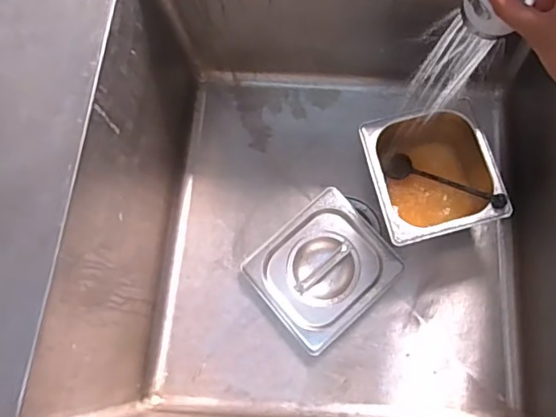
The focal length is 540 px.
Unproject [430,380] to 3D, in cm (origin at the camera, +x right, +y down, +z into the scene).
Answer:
(21.2, 23.4, 74.5)

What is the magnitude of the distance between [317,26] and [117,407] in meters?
0.557

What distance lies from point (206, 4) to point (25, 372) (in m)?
0.472

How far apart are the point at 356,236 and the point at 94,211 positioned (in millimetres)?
367

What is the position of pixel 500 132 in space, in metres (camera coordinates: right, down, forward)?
(0.356, -0.121, 0.818)

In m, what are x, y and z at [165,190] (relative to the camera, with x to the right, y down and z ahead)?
(-0.161, -0.029, 0.819)

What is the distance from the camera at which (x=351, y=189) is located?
833 millimetres

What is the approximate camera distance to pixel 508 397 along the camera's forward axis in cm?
72.8

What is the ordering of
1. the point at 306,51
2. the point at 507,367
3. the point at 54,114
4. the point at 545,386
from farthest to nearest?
1. the point at 306,51
2. the point at 507,367
3. the point at 545,386
4. the point at 54,114

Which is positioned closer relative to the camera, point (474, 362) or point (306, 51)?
point (474, 362)

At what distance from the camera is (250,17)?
0.740m

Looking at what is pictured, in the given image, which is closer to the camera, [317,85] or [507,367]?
[507,367]

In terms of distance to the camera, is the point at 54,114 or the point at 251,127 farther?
the point at 251,127

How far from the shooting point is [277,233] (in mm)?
813

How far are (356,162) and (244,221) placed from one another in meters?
0.196

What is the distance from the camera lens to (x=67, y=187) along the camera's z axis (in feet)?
1.769

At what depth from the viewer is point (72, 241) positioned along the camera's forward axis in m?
0.548

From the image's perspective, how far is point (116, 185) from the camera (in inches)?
25.46

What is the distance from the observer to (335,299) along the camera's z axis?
77.5 centimetres

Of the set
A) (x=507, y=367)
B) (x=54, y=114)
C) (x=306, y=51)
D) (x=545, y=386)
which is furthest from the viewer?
(x=306, y=51)

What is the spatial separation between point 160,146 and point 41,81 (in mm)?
234

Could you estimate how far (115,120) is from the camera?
62.7cm

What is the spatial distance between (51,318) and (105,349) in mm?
140
